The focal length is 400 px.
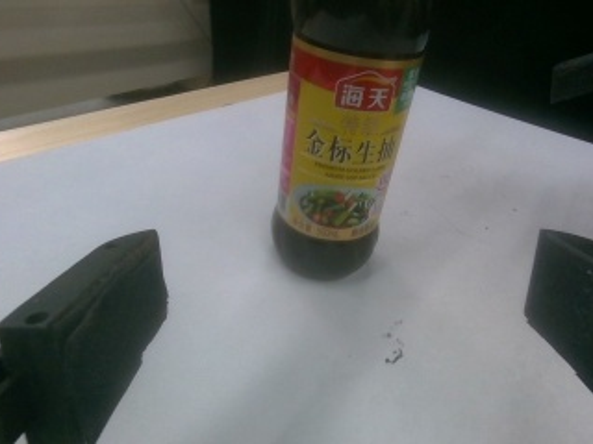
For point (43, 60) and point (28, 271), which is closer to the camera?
point (28, 271)

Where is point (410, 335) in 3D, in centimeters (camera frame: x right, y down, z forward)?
(6.2, 6.2, 21.7)

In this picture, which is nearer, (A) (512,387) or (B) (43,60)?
(A) (512,387)

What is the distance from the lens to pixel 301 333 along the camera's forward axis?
0.210m

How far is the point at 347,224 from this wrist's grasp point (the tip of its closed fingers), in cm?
10.1

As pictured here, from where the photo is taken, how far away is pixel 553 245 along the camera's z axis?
0.085 meters

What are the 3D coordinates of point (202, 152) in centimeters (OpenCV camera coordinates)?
(-8.1, -6.0, 35.2)

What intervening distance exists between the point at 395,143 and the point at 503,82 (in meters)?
0.527

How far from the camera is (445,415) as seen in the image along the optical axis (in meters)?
0.182

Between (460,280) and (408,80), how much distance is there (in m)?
0.141

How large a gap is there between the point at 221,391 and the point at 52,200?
0.186 meters

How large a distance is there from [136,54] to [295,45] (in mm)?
1595

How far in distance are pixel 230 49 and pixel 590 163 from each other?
1.317 m

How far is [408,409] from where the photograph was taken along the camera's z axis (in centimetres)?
18.2

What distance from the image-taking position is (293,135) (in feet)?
0.640

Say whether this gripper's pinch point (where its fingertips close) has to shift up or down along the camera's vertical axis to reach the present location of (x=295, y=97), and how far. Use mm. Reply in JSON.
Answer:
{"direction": "up", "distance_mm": 65}

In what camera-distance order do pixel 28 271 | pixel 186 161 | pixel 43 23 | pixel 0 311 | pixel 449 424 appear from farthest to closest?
pixel 43 23
pixel 186 161
pixel 28 271
pixel 0 311
pixel 449 424

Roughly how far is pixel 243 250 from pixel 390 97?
0.438 ft

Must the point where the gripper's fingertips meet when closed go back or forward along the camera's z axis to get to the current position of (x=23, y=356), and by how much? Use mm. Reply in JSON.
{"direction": "back", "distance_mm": 58}

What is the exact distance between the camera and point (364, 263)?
25.9 cm

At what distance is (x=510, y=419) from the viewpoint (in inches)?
7.22

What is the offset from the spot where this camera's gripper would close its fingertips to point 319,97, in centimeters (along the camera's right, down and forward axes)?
(-0.2, -6.2, 6.1)

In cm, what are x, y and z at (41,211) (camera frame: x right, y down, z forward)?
(-16.6, -0.7, 26.5)

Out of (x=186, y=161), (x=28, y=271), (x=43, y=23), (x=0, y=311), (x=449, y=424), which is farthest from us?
(x=43, y=23)

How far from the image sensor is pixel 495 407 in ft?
0.614

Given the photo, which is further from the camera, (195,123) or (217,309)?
(195,123)

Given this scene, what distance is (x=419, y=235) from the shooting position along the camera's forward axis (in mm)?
290
